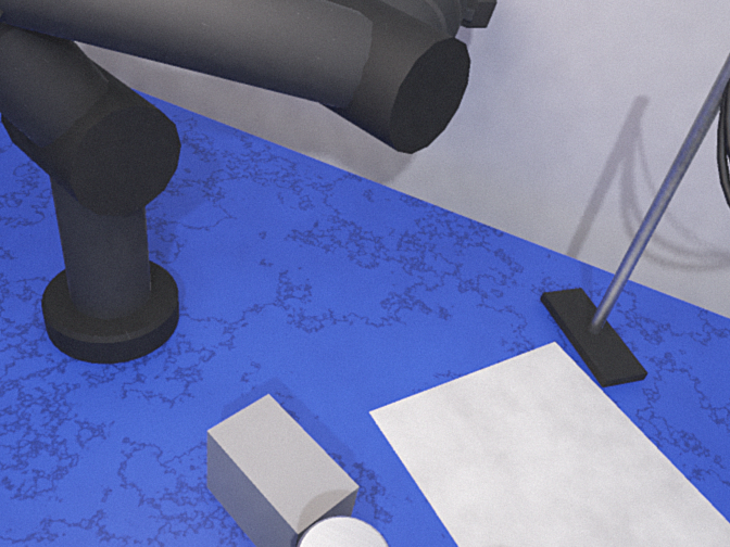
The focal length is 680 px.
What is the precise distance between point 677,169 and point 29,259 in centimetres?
61.6

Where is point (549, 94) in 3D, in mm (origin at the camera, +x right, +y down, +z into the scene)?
(222, -216, 821)

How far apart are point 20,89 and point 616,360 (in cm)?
57.0

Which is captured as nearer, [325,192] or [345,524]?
[345,524]

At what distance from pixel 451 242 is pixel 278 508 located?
1.466 ft

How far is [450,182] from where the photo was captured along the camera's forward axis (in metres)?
0.95

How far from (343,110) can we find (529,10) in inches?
15.34

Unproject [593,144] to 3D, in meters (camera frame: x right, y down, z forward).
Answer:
(0.280, -0.158, 0.832)

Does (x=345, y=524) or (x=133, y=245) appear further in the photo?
(x=133, y=245)

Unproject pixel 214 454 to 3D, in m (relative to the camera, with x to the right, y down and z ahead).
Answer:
(-0.108, 0.129, 0.492)

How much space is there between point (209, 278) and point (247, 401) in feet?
0.54

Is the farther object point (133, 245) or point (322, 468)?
point (133, 245)

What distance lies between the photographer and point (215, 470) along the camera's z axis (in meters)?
0.50

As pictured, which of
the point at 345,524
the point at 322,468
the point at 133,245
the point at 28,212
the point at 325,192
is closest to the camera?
the point at 345,524

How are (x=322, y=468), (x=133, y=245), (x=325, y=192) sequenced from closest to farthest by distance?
(x=322, y=468)
(x=133, y=245)
(x=325, y=192)

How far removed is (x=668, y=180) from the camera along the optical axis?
23.21 inches

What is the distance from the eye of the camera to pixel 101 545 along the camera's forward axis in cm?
48.7

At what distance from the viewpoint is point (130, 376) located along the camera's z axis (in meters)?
0.60

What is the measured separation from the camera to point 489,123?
0.87 meters

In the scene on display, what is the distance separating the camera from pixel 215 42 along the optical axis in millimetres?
420

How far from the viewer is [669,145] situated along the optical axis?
794mm

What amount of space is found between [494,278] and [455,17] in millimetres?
304

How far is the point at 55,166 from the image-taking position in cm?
47.6
